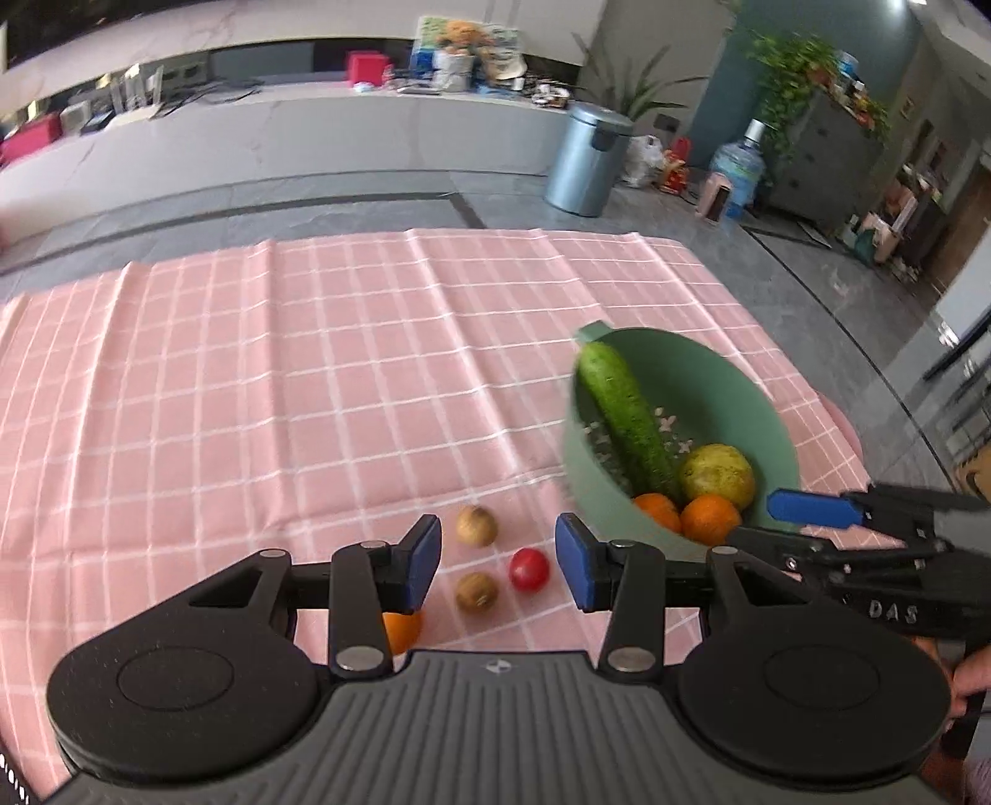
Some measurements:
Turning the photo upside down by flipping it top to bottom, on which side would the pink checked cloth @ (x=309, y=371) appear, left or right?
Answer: left
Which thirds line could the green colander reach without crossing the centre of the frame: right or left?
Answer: right
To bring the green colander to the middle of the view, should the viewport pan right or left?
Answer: right
